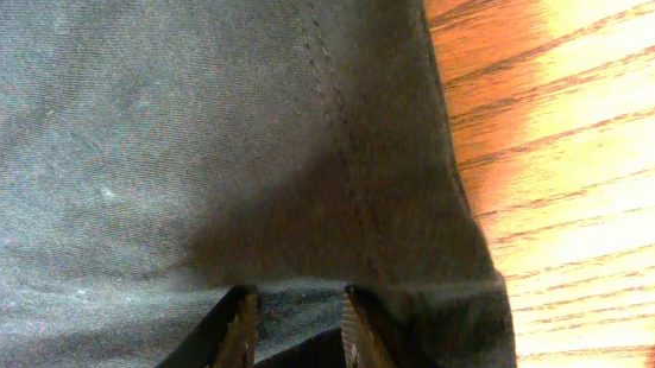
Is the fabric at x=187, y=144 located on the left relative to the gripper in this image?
Yes.
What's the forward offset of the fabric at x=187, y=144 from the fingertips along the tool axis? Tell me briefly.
Around 0.009 meters forward.
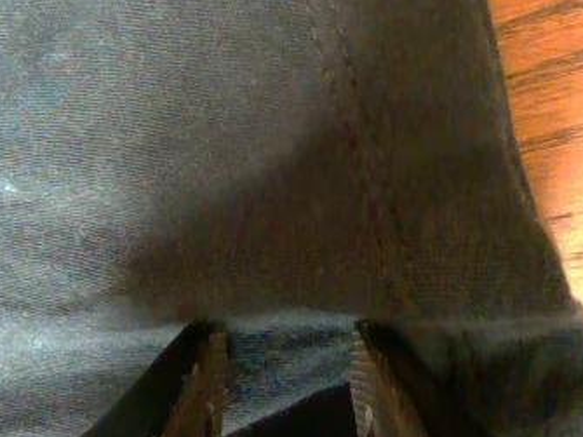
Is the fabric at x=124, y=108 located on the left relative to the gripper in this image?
Yes.
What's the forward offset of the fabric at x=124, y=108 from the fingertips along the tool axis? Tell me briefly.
Around 0.009 meters forward.
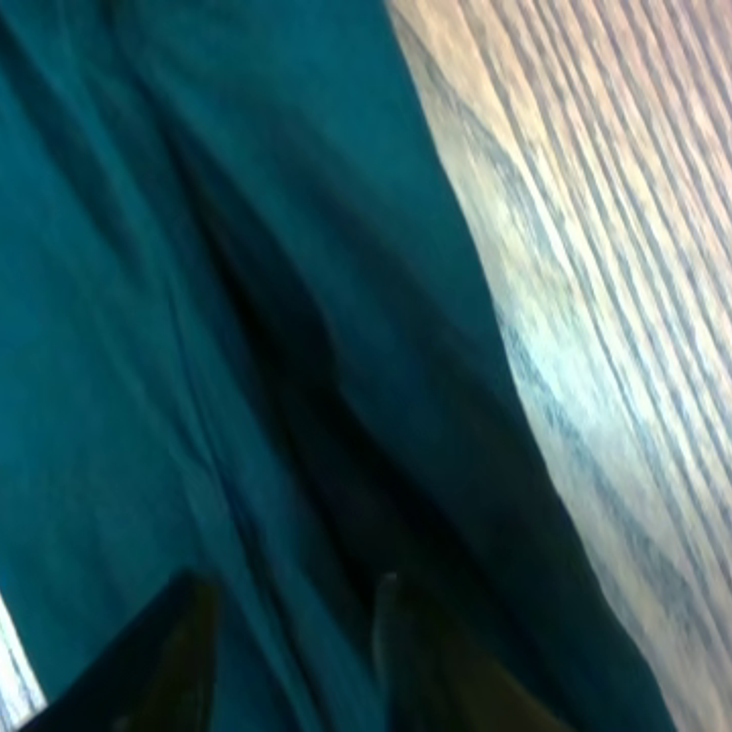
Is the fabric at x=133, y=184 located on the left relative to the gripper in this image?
Yes.
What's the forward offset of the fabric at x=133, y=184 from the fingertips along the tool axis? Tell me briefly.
Around 0.080 meters forward.
